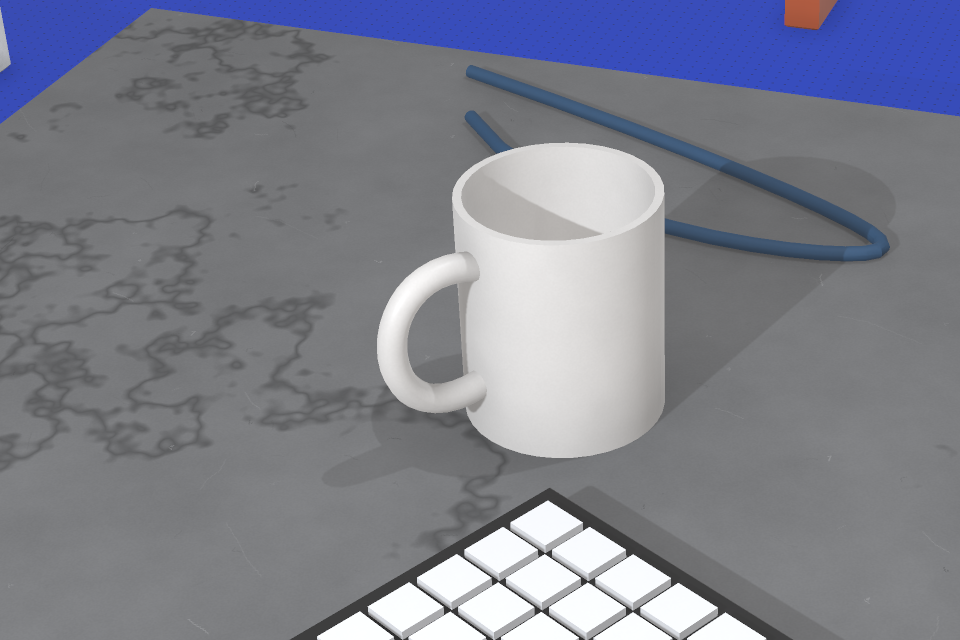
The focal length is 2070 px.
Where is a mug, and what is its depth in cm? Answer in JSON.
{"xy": [547, 302], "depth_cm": 66.8}
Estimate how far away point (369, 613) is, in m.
0.615
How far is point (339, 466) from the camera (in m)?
0.704
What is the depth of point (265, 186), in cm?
87.6
